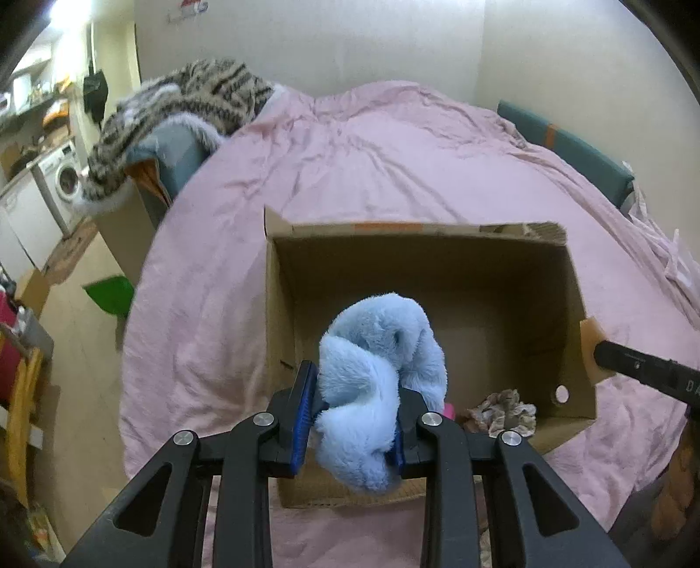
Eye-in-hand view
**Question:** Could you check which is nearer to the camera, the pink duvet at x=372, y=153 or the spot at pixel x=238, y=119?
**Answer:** The spot at pixel x=238, y=119.

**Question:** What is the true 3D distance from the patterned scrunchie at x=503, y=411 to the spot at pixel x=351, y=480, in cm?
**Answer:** 21.8 cm.

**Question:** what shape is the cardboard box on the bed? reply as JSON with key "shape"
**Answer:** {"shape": "rectangular"}

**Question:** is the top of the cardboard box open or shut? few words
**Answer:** open at the top

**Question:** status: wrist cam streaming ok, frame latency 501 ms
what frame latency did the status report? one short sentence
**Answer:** The reported frame latency is 501 ms.

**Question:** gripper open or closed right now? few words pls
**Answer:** closed on a fluffy blue item

